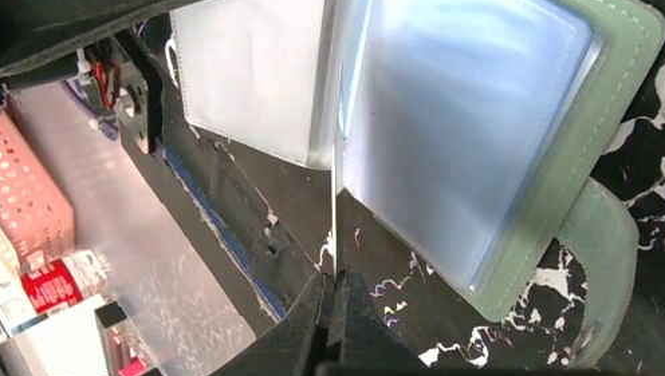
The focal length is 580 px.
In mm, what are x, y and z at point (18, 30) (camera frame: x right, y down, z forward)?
(-89, -45, 172)

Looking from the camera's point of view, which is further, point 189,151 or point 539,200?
point 189,151

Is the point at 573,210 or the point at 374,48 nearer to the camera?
the point at 573,210

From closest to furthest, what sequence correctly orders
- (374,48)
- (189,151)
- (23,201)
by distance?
1. (374,48)
2. (189,151)
3. (23,201)

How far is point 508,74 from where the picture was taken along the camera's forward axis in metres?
0.138

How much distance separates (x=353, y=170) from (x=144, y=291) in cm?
47.1

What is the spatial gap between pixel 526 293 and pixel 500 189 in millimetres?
39

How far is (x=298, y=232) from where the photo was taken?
0.897 feet

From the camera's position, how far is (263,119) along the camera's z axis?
0.672 feet

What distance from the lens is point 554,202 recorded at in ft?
0.469

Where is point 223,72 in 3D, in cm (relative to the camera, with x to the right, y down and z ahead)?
(-3.6, -3.9, 20.0)

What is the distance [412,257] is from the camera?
0.210m

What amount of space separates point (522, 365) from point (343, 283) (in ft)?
0.290

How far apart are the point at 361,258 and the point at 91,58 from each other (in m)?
0.255

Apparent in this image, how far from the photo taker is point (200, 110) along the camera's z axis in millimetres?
215

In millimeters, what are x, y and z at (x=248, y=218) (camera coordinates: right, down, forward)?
(-45, 17, 322)

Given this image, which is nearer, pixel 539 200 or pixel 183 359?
pixel 539 200

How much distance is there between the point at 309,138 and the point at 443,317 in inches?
3.18

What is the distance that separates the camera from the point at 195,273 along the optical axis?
1.420ft

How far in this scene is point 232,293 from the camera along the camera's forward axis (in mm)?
376

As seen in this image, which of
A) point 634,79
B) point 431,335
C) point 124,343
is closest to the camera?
point 634,79

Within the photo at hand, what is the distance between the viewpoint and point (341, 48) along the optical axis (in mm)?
178

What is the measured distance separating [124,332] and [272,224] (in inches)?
22.08
